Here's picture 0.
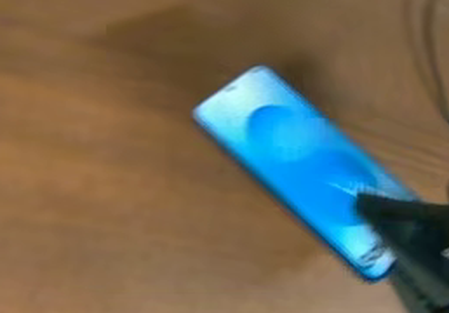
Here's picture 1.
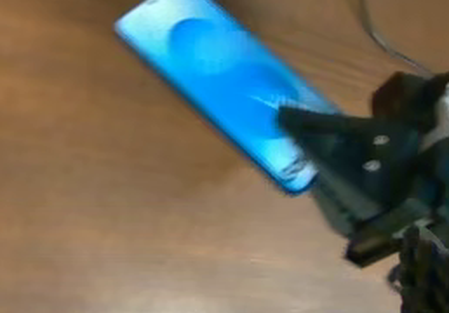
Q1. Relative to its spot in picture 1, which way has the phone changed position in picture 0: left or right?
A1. right

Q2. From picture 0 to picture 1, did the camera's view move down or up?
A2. down

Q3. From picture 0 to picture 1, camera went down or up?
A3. down

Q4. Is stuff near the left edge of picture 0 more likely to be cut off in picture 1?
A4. yes

